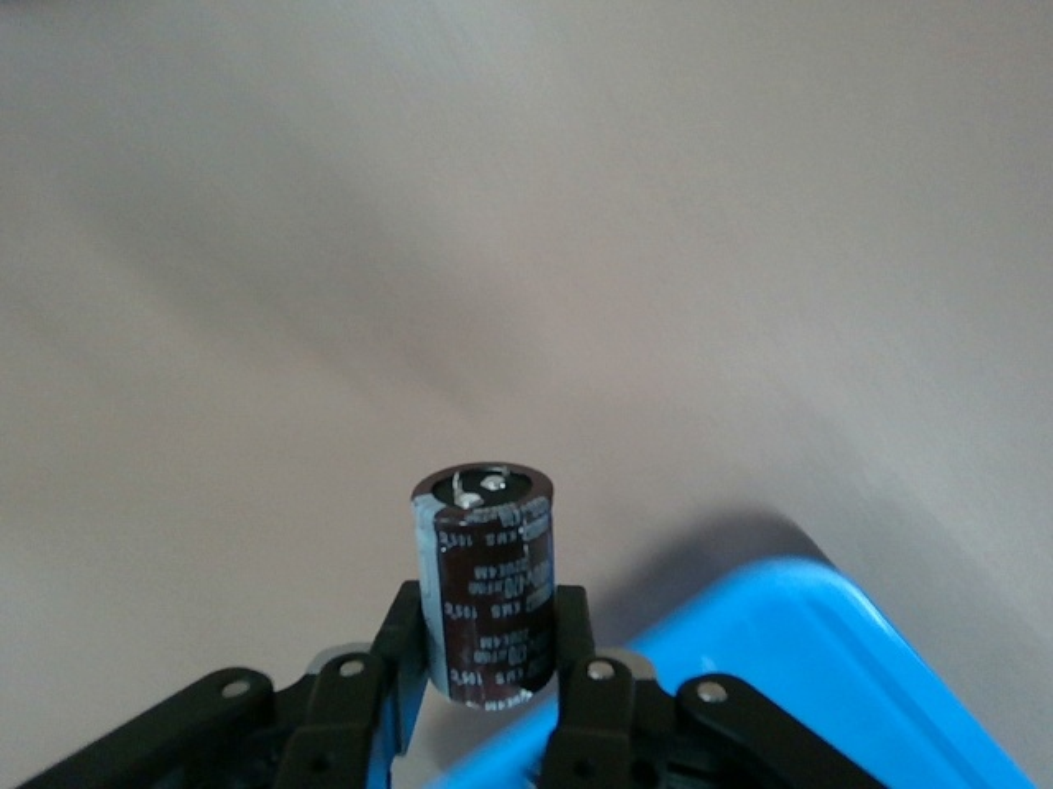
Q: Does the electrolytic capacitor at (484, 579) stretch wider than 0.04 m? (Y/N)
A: N
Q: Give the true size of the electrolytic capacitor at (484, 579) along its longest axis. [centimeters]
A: Around 5.2 cm, longest side.
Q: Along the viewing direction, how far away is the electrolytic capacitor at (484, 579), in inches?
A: Roughly 5.0 in from the viewpoint.
